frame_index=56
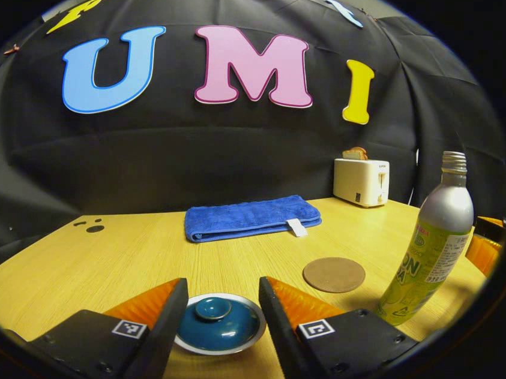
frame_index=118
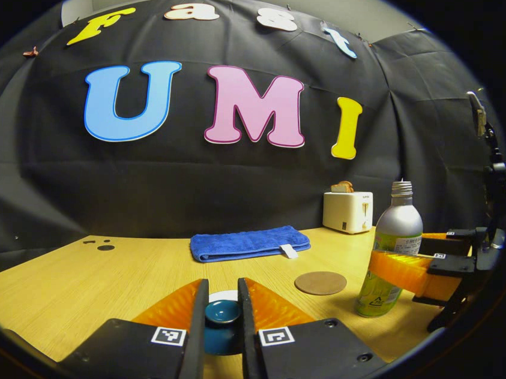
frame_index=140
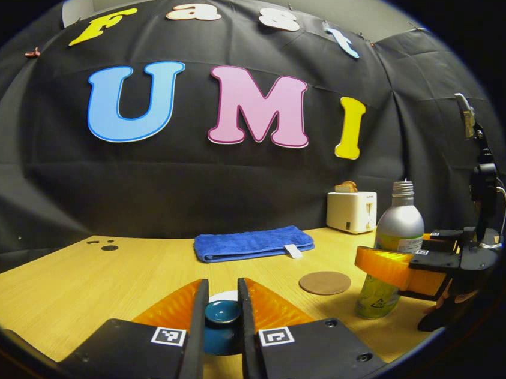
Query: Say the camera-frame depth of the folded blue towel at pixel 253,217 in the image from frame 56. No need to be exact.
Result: approx. 456 mm
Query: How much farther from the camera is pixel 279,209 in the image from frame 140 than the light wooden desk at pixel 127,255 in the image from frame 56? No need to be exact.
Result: 410 mm
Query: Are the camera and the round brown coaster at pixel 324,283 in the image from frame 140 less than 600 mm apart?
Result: yes
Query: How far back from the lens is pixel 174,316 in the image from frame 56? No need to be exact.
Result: approx. 84 mm
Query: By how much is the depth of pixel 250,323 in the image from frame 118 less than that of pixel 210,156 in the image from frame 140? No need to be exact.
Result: 517 mm
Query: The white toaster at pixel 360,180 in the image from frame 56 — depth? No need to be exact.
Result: approx. 553 mm
